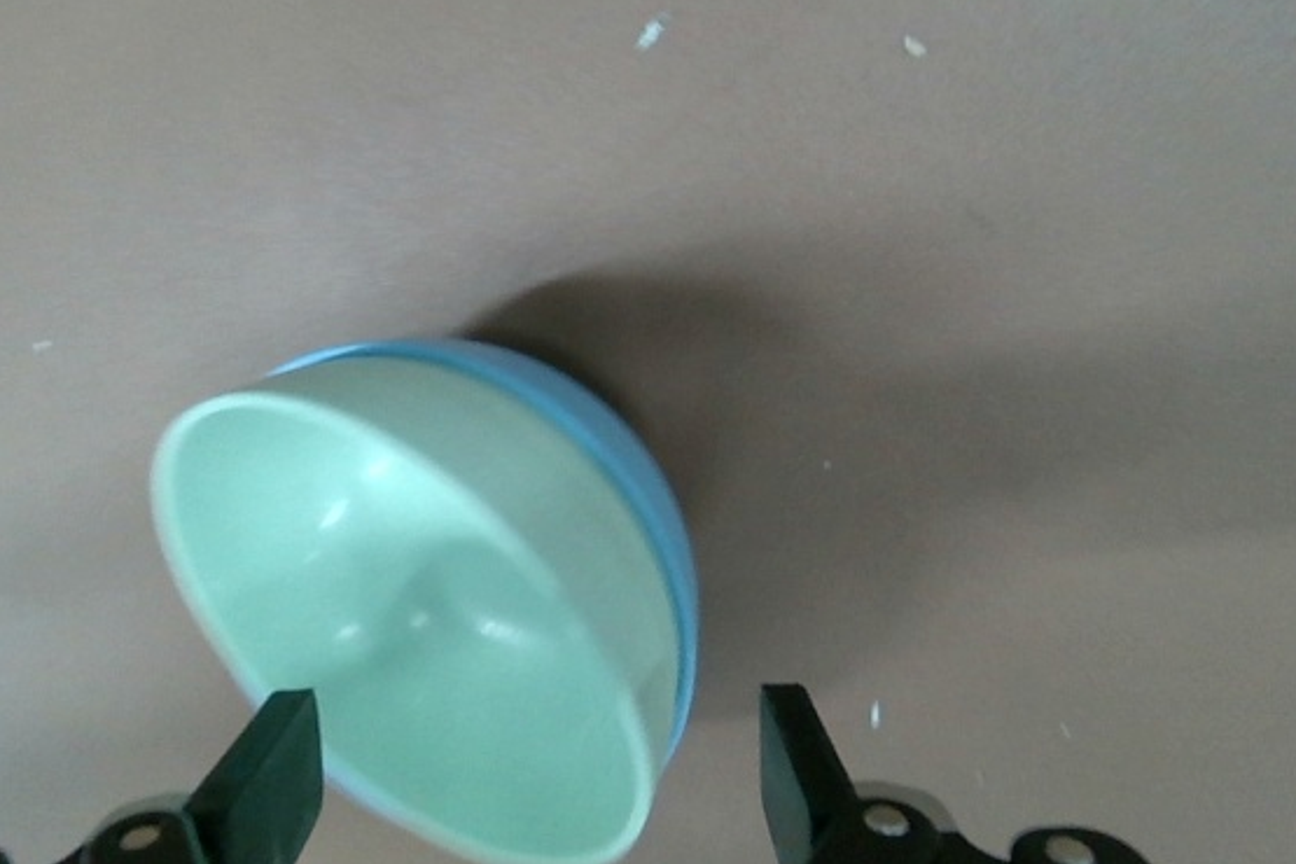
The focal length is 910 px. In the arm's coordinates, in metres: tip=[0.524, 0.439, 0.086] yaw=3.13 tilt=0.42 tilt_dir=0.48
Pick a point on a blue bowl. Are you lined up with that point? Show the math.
Blue bowl: at (648, 500)
Where the gripper would land: (677, 513)
Error right in the picture ≈ 0.007 m (measured parallel to the ground, though from here the point appears left of the landing spot)
Error up in the picture ≈ 0.026 m
Picture right, in the arm's axes = (cos(yaw), sin(yaw)) = (cos(3.13), sin(3.13)) = (-1.000, 0.012)
Picture up, in the arm's axes = (-sin(yaw), cos(yaw)) = (-0.012, -1.000)
Move = error right * picture right + error up * picture up = 0.007 * (-1.000, 0.012) + 0.026 * (-0.012, -1.000) = (-0.007, -0.026) m
Goal = tip + move = (0.524, 0.439) + (-0.007, -0.026) = (0.517, 0.413) m
Length of the move = sqrt((-0.007)^2 + (-0.026)^2) = 0.027 m
Lined up (within 0.02 m)? 0.027 >= 0.02, so no
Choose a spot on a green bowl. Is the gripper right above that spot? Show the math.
Green bowl: at (419, 605)
Where the gripper would land: (677, 513)
Error right in the picture ≈ -0.064 m
Error up in the picture ≈ -0.025 m
Picture right, in the arm's axes = (cos(yaw), sin(yaw)) = (cos(3.13), sin(3.13)) = (-1.000, 0.012)
Picture up, in the arm's axes = (-sin(yaw), cos(yaw)) = (-0.012, -1.000)
Move = error right * picture right + error up * picture up = -0.064 * (-1.000, 0.012) + (-0.025) * (-0.012, -1.000) = (0.064, 0.024) m
Goal = tip + move = (0.524, 0.439) + (0.064, 0.024) = (0.588, 0.463) m
Length of the move = sqrt(0.064^2 + 0.024^2) = 0.068 m
Lined up (within 0.02 m)? 0.068 >= 0.02, so no
